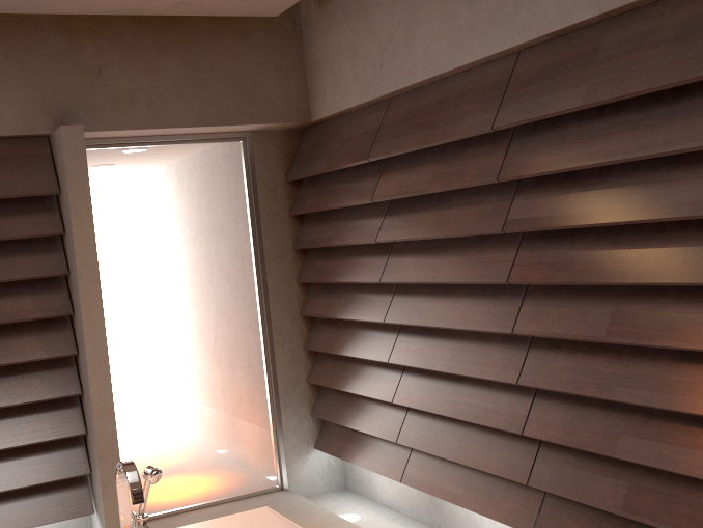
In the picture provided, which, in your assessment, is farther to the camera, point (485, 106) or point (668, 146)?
point (485, 106)

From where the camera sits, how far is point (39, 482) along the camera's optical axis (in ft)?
13.8

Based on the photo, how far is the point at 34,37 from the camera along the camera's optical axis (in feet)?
14.1

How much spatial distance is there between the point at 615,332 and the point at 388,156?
4.96 ft

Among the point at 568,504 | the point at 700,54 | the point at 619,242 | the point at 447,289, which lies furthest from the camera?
the point at 447,289

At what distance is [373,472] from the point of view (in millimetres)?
4948

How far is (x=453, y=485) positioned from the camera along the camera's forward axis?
13.0ft

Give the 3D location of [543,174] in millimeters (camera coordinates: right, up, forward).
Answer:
(662, 307, 3175)

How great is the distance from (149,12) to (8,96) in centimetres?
76

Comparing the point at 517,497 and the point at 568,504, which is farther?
the point at 517,497

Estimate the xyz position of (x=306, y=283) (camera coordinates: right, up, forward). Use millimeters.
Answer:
(-255, -111, 5192)

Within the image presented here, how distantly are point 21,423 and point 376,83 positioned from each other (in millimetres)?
2274

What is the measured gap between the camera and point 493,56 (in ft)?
11.5

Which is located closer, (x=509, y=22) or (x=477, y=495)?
(x=509, y=22)

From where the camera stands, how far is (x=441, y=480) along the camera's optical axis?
405 cm

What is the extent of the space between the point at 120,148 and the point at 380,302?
159 cm

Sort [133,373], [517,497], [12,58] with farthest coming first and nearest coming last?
[133,373]
[12,58]
[517,497]

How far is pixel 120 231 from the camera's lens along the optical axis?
4754 millimetres

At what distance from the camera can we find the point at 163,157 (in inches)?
191

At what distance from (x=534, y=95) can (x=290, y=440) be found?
266 cm

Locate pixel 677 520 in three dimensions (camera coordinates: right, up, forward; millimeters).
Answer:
(986, -774, 2802)

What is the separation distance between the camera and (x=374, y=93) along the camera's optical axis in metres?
4.29

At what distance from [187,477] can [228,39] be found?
2.31 meters
